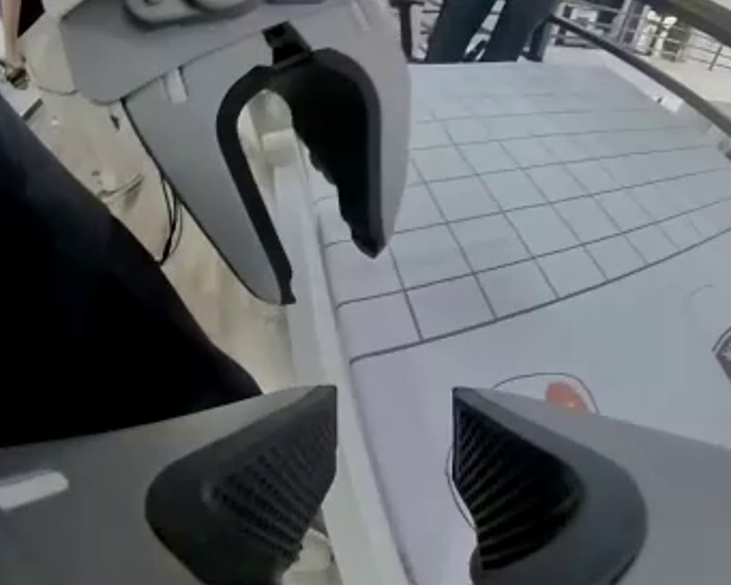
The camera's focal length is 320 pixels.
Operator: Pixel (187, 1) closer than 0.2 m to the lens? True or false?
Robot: true
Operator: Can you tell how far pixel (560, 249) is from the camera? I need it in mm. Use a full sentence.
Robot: Pixel (560, 249) lies at roughly 298 mm from the camera.
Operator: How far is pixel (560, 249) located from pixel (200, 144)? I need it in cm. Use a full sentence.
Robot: Measured point to point, pixel (560, 249) and pixel (200, 144) are 32.7 cm apart.
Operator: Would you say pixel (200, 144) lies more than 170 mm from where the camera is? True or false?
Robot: false
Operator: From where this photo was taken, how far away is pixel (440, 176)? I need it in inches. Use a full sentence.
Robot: The distance from the camera to pixel (440, 176) is 14.1 in.
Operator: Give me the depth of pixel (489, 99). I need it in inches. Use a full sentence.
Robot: Measured from the camera, pixel (489, 99) is 18.0 in away.
